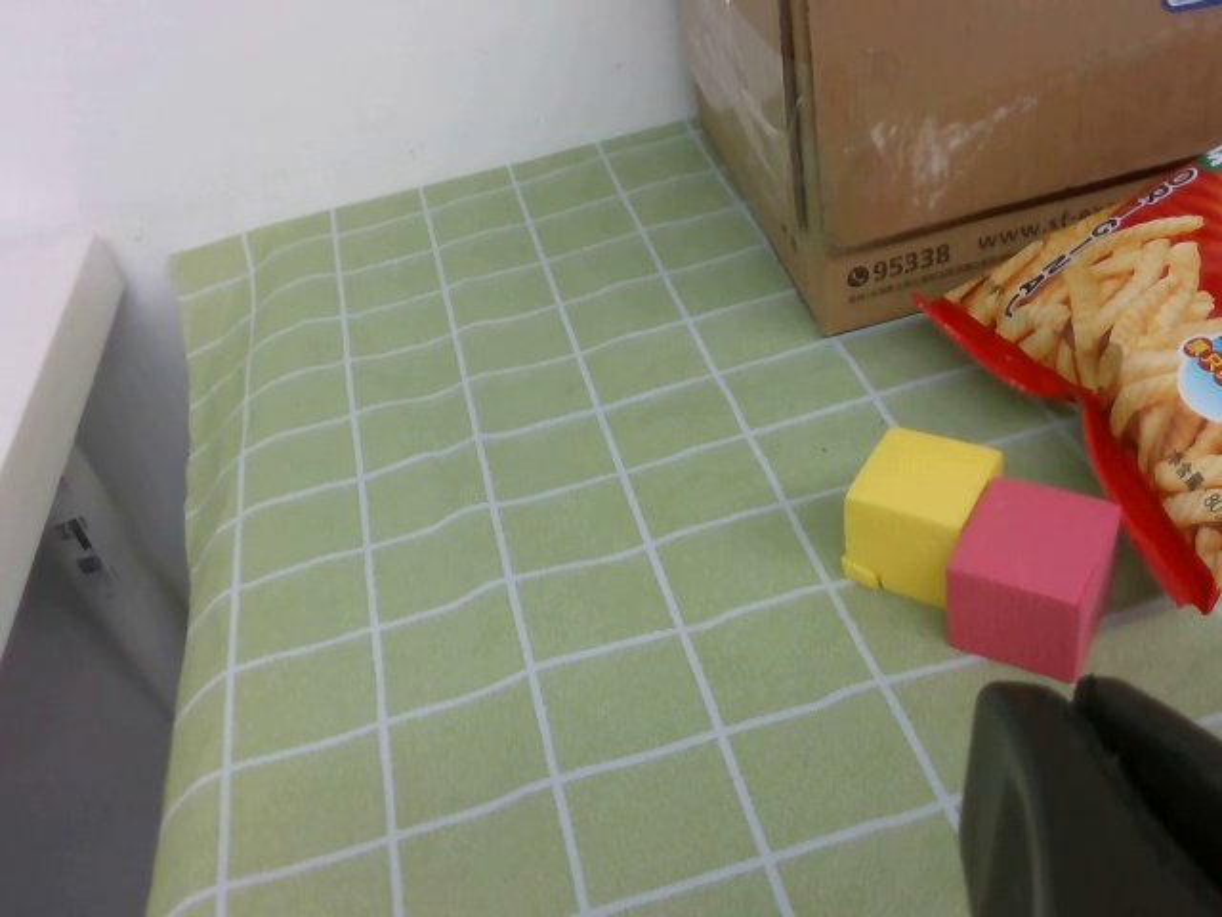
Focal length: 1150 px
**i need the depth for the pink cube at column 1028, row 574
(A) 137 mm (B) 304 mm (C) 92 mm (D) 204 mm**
B

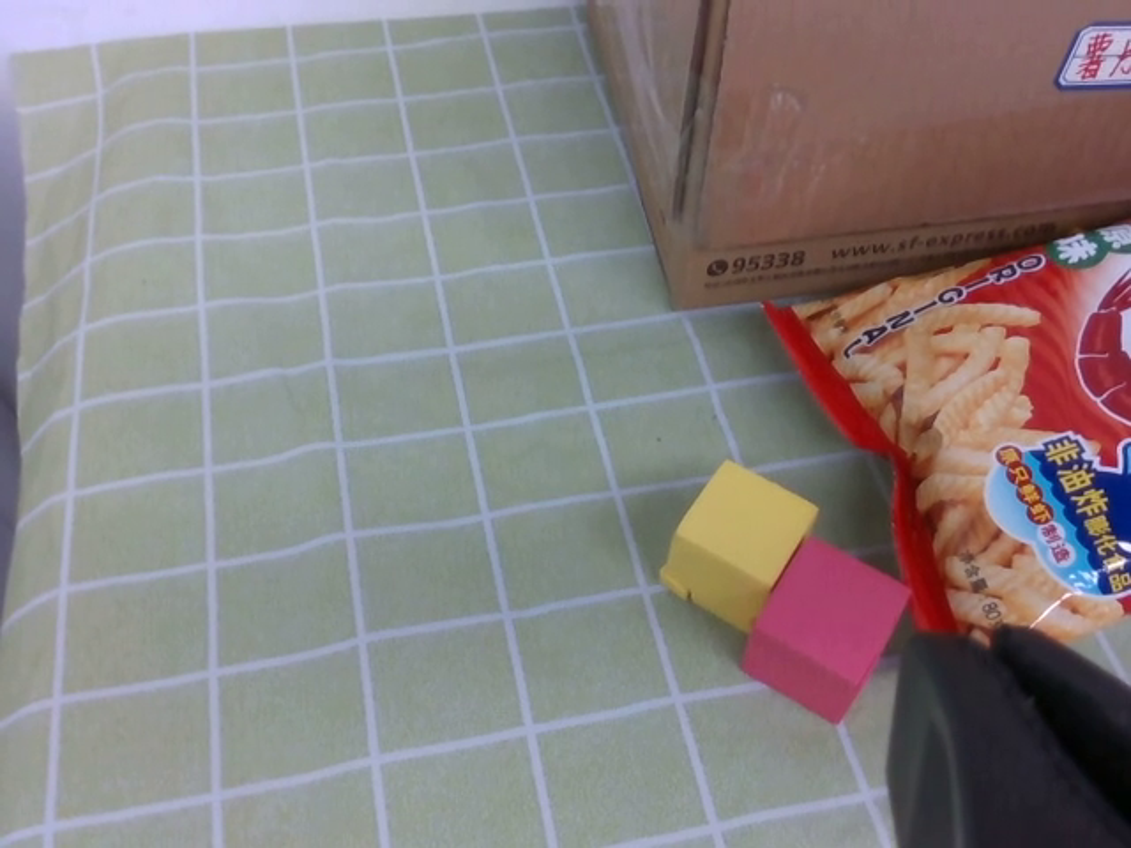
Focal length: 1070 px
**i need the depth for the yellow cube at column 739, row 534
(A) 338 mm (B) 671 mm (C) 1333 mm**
A

